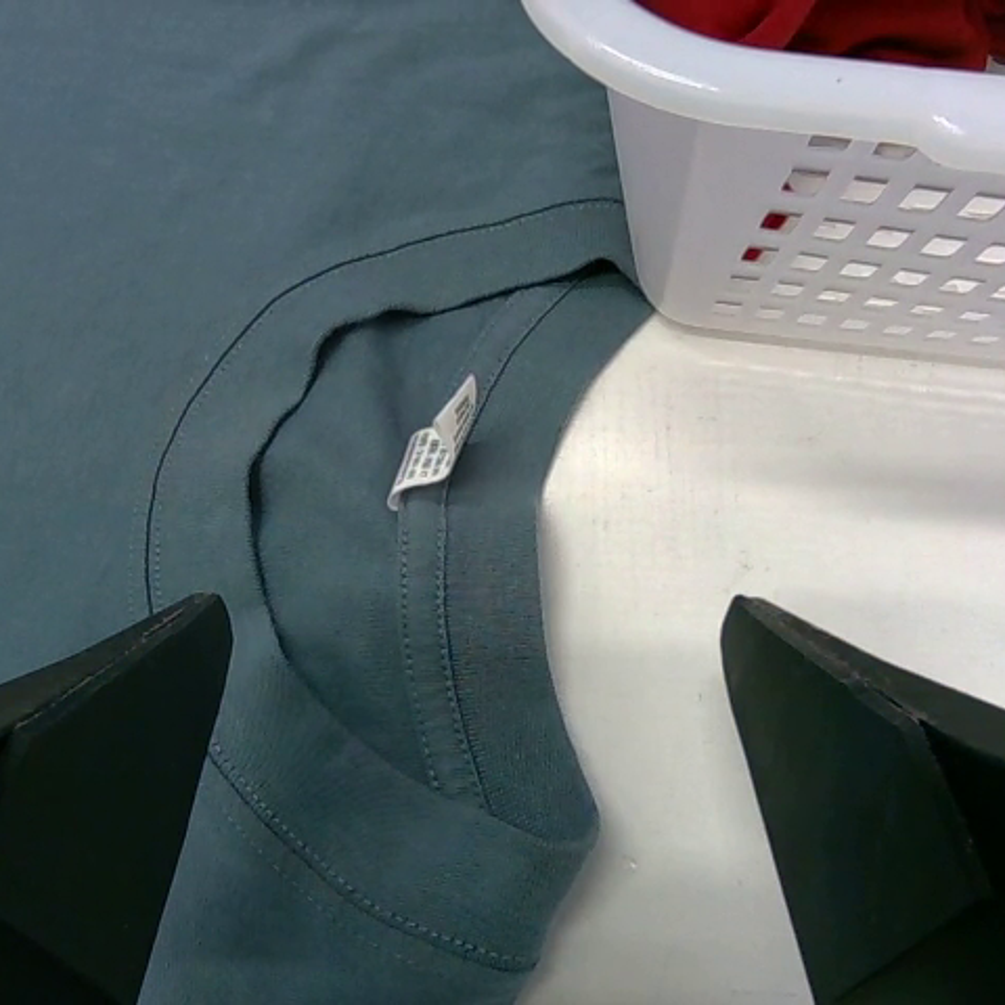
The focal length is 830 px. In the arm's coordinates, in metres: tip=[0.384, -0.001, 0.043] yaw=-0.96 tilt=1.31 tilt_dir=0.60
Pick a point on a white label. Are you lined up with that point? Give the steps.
White label: at (430, 451)
Spot straight below the gripper: (472, 658)
Offset right in the image ≈ -0.011 m
Offset up in the image ≈ 0.048 m
Image right, in the arm's axes = (cos(yaw), sin(yaw)) = (cos(-0.96), sin(-0.96)) = (0.574, -0.819)
Image up, in the arm's axes = (-sin(yaw), cos(yaw)) = (0.819, 0.574)
Move = offset right × image right + offset up × image up = -0.011 × (0.574, -0.819) + 0.048 × (0.819, 0.574) = (0.033, 0.037) m
Goal = tip + move = (0.384, -0.001) + (0.033, 0.037) = (0.417, 0.036) m
Length of the move = √(0.033² + 0.037²) = 0.050 m
Lined up (within 0.02 m)? 0.050 ≥ 0.02, so no
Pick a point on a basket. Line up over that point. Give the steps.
Basket: at (844, 204)
Spot straight below the gripper: (472, 658)
Offset right in the image ≈ 0.066 m
Offset up in the image ≈ 0.065 m
Image right, in the arm's axes = (cos(yaw), sin(yaw)) = (cos(-0.96), sin(-0.96)) = (0.574, -0.819)
Image up, in the arm's axes = (-sin(yaw), cos(yaw)) = (0.819, 0.574)
Move = offset right × image right + offset up × image up = 0.066 × (0.574, -0.819) + 0.065 × (0.819, 0.574) = (0.091, -0.017) m
Goal = tip + move = (0.384, -0.001) + (0.091, -0.017) = (0.475, -0.018) m
Length of the move = √(0.091² + (-0.017)²) = 0.093 m
Lined up to begin with (within 0.02 m)? 0.093 ≥ 0.02, so no
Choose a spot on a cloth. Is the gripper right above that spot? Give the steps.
Cloth: at (118, 231)
Spot straight below the gripper: (472, 658)
Offset right in the image ≈ -0.102 m
Offset up in the image ≈ 0.126 m
Image right, in the arm's axes = (cos(yaw), sin(yaw)) = (cos(-0.96), sin(-0.96)) = (0.574, -0.819)
Image up, in the arm's axes = (-sin(yaw), cos(yaw)) = (0.819, 0.574)
Move = offset right × image right + offset up × image up = -0.102 × (0.574, -0.819) + 0.126 × (0.819, 0.574) = (0.045, 0.156) m
Goal = tip + move = (0.384, -0.001) + (0.045, 0.156) = (0.429, 0.155) m
Length of the move = √(0.045² + 0.156²) = 0.162 m
Lined up (within 0.02 m)? 0.162 ≥ 0.02, so no
